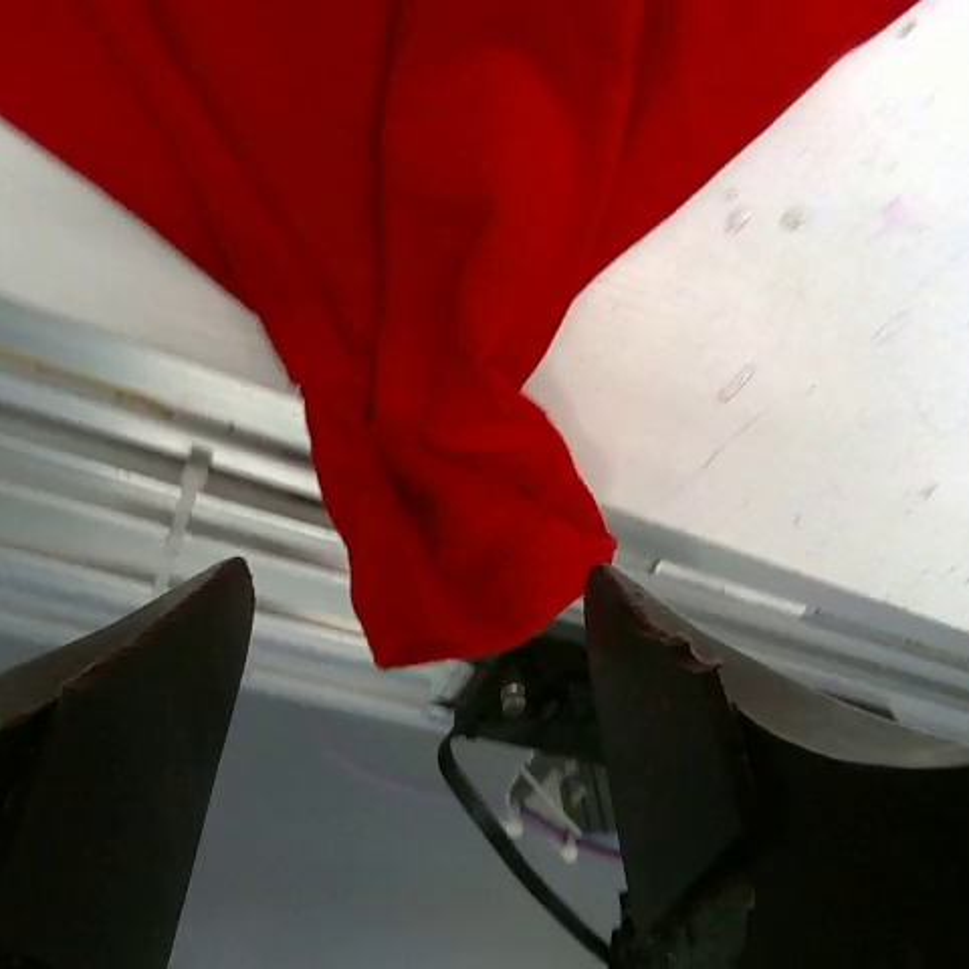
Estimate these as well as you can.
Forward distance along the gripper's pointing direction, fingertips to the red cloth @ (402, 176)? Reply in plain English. Approximately 3.9 inches.
